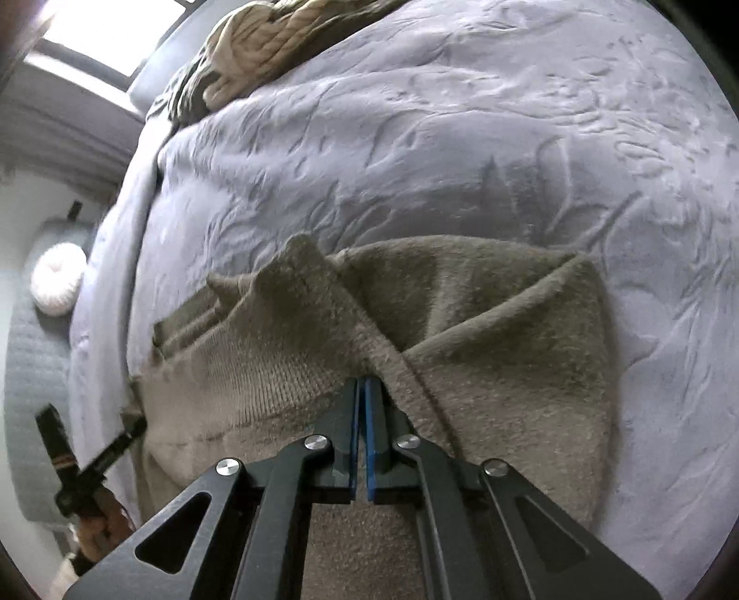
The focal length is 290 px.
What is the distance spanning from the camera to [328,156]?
0.142m

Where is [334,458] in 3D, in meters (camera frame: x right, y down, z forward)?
(-0.008, 0.041, 0.074)

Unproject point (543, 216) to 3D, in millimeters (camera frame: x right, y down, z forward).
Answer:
(70, -38, 89)

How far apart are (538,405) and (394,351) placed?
5.9 centimetres

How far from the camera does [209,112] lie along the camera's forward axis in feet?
0.975

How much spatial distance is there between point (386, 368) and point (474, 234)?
62 millimetres

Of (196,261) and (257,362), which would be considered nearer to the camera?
(257,362)

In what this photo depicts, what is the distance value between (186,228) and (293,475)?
0.266 meters

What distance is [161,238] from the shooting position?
293 millimetres

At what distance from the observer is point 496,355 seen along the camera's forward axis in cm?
9.3

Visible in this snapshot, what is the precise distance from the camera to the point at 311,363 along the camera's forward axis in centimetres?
12.2

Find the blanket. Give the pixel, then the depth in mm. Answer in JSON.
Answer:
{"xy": [462, 139], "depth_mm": 104}

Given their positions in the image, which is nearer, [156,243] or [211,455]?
[211,455]

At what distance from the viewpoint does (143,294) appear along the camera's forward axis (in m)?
0.298

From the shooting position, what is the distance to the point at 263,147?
174 millimetres

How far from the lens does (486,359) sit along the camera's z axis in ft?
0.312

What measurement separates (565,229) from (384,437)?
0.098 m

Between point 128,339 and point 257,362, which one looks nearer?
point 257,362
